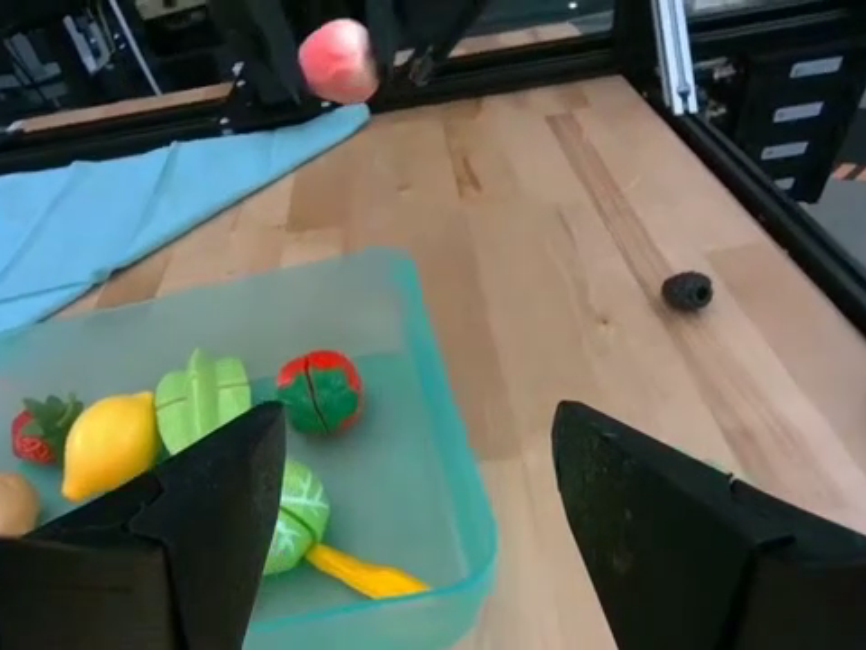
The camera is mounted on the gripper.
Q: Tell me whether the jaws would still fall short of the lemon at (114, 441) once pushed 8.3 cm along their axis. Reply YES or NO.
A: YES
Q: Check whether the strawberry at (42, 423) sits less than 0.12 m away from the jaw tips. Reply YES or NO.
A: NO
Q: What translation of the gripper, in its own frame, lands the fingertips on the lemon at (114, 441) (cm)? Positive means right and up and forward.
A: [-13.7, -9.4, 15.4]
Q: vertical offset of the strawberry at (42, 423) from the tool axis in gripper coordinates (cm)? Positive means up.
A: -9.7
